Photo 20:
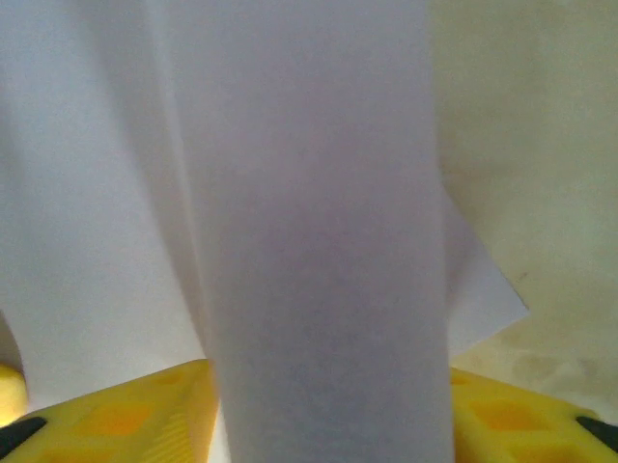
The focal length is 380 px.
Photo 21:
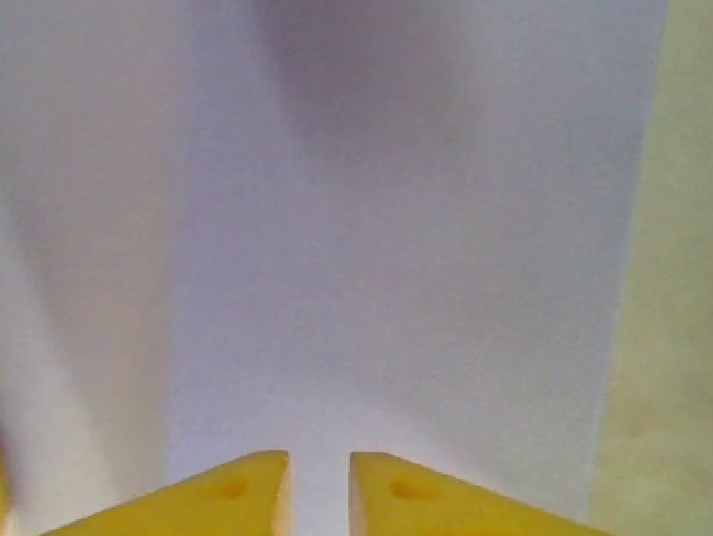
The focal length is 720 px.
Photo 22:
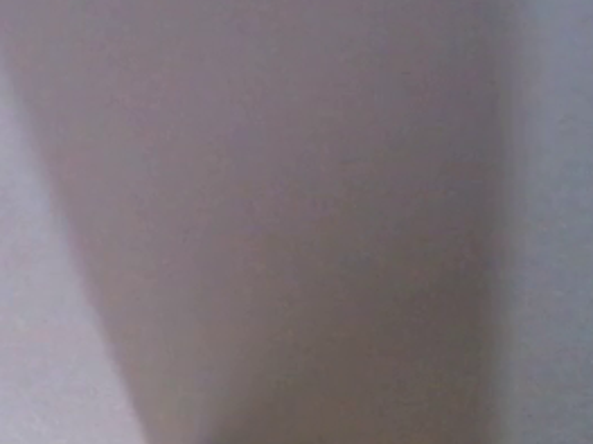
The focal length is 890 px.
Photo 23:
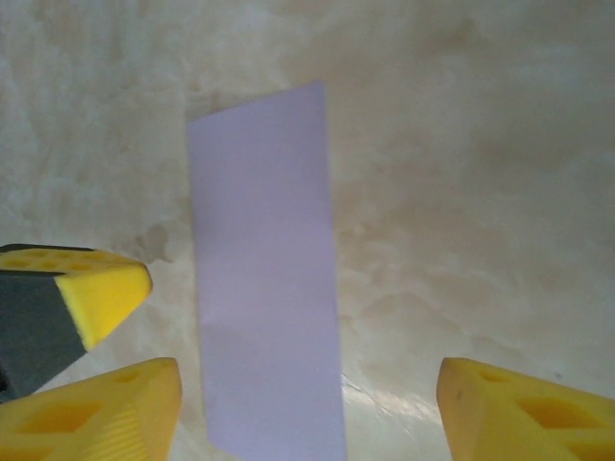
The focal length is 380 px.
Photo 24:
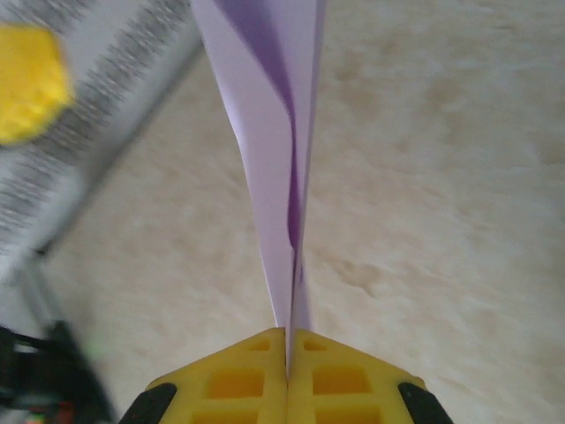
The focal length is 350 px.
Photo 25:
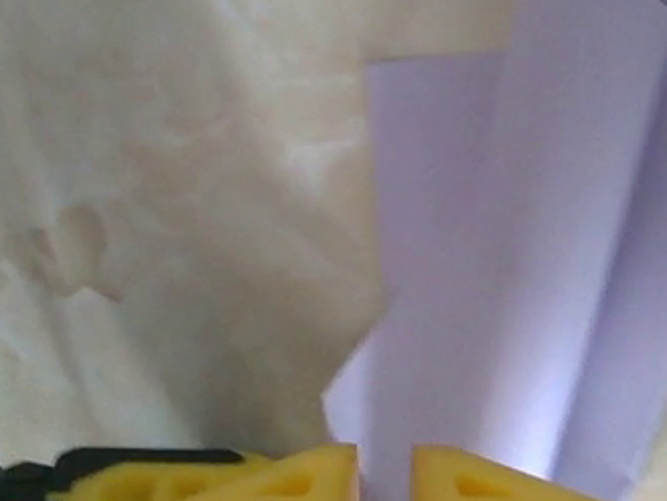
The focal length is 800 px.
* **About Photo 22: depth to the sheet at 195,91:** 8 cm
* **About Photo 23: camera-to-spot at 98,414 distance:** 7 cm
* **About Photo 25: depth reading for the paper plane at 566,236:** 12 cm
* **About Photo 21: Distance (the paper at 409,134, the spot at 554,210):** 2 cm
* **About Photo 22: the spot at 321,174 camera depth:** 8 cm
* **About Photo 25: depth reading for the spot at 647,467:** 13 cm
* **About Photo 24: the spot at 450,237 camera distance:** 31 cm
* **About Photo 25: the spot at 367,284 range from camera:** 16 cm
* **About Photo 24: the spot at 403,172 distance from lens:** 36 cm
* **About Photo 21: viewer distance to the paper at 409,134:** 10 cm
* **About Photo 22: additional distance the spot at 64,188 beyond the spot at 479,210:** 2 cm
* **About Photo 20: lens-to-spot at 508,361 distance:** 9 cm
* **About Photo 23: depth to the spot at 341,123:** 17 cm
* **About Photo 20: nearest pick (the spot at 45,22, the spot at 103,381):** the spot at 45,22
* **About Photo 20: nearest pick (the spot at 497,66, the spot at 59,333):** the spot at 497,66
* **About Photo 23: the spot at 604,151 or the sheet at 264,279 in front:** the spot at 604,151
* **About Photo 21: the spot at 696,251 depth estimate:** 8 cm
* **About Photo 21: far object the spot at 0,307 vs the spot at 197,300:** the spot at 0,307
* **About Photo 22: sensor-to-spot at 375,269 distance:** 8 cm
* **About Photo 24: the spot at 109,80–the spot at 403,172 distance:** 57 cm
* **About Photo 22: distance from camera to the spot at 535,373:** 7 cm
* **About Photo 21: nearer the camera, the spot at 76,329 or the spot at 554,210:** the spot at 554,210
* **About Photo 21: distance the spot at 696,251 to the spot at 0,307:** 14 cm
